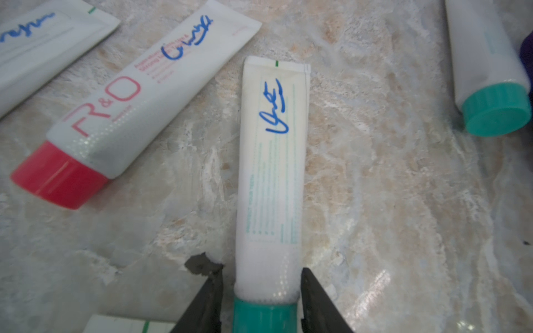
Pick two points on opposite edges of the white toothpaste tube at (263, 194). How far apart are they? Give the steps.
Physical size ≈ 3.3 cm
Edges: (238, 194), (302, 196)
Size in the image = √((302 - 238)² + (196 - 194)²) = 64 px
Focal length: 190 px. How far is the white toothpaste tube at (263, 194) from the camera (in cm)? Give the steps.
Distance from the camera = focal length × physical size / size in the image = 190 × 3.3 / 64 = 9.8 cm
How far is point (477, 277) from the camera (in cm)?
11.0
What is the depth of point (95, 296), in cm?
9.0
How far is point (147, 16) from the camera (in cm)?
13.9
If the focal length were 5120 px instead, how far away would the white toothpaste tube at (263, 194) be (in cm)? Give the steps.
Distance from the camera = focal length × physical size / size in the image = 5120 × 3.3 / 64 = 264.0 cm
